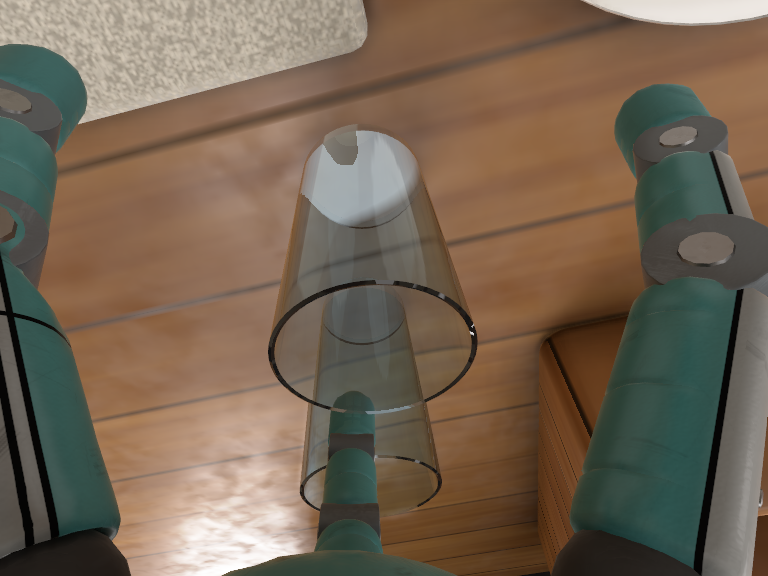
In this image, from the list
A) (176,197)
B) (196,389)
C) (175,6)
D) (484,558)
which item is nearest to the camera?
(175,6)

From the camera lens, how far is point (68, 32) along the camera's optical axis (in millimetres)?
169

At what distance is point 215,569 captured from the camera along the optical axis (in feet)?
2.114

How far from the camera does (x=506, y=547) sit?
669mm

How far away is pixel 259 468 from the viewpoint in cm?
44.9

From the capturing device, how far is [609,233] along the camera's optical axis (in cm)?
27.7

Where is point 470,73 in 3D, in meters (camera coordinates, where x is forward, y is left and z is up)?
(0.207, -0.040, 0.099)

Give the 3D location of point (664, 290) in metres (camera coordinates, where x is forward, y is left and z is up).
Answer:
(0.067, -0.042, 0.000)

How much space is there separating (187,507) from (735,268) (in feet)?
1.859

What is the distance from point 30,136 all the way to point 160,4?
4.61 inches

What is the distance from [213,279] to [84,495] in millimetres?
243

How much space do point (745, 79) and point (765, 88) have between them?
0.014 meters

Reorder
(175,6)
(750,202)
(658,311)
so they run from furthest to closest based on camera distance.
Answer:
(750,202)
(175,6)
(658,311)

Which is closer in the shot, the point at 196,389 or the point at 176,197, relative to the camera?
the point at 176,197

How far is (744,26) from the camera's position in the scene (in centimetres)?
20.2

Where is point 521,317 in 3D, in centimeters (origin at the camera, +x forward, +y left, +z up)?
(32.4, -9.9, -2.1)

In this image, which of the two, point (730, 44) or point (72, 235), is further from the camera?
point (72, 235)

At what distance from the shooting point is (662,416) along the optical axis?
55 mm

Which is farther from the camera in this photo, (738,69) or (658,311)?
(738,69)

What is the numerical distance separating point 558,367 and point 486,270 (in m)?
0.091

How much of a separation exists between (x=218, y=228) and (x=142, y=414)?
0.210 m

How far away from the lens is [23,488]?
0.046 metres

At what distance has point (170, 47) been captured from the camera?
175mm
